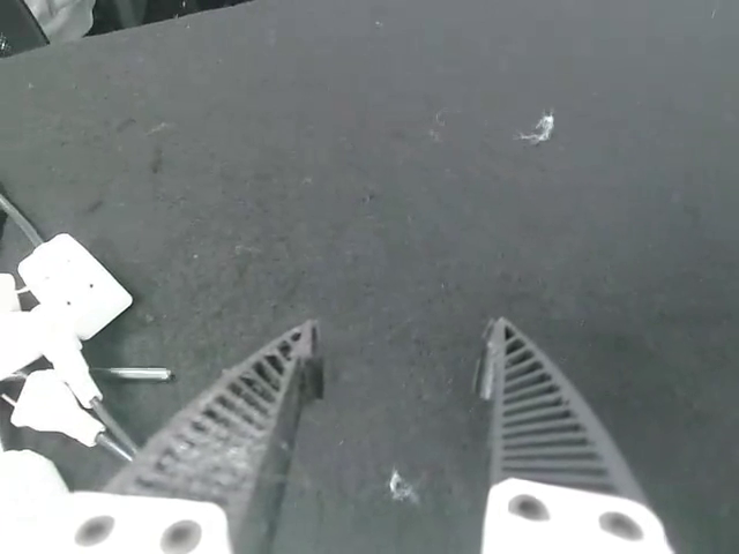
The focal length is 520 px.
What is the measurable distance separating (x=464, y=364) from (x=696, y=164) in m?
0.158

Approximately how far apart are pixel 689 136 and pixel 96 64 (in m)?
0.362

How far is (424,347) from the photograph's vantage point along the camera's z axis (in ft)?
0.747

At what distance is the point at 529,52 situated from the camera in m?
0.316

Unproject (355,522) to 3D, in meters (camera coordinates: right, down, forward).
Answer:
(-0.003, 0.094, 0.195)

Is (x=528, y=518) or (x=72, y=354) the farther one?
(x=72, y=354)

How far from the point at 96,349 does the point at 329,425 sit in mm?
115

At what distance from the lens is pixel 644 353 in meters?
0.216

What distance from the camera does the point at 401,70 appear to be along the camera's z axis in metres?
0.320

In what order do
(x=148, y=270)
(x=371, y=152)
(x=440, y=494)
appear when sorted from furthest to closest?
(x=371, y=152)
(x=148, y=270)
(x=440, y=494)

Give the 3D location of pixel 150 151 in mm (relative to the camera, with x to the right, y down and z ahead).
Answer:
(-123, -69, 306)

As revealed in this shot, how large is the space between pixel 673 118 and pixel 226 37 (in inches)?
10.91

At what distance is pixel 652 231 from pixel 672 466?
106mm

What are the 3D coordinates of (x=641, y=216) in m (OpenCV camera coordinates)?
(0.132, -0.025, 0.249)

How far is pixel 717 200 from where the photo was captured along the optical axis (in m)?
0.249

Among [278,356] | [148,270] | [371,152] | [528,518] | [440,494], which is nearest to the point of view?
[528,518]

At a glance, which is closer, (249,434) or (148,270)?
(249,434)

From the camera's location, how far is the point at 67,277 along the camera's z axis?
24.6 cm

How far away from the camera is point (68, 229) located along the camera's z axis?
28.1cm

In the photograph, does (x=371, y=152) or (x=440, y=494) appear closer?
(x=440, y=494)

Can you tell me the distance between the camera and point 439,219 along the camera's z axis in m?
0.261

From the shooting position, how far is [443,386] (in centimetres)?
21.8
